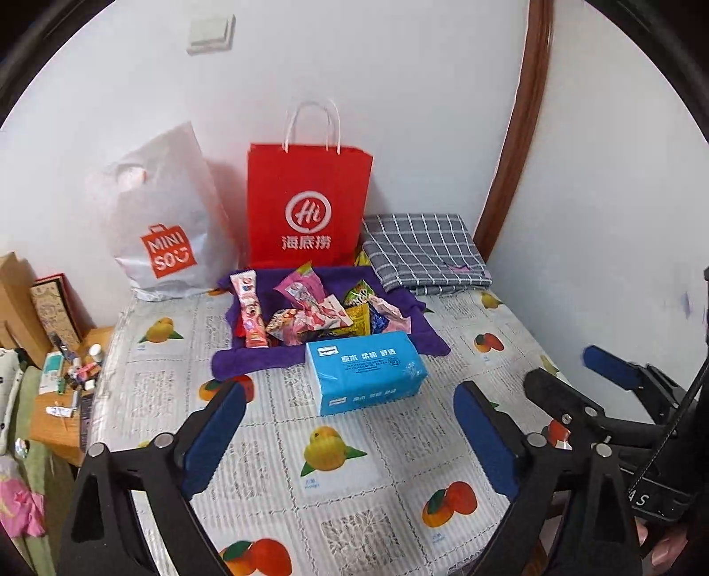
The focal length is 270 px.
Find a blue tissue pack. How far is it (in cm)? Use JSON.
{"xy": [365, 369], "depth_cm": 34.7}
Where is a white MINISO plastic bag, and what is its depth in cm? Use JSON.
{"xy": [166, 226], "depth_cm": 36.5}
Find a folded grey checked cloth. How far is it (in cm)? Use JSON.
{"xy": [422, 252], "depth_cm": 63.9}
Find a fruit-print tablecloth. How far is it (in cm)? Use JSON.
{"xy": [328, 465], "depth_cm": 29.3}
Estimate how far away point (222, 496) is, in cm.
23.4
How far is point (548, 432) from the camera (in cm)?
34.9
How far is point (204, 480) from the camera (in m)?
0.069
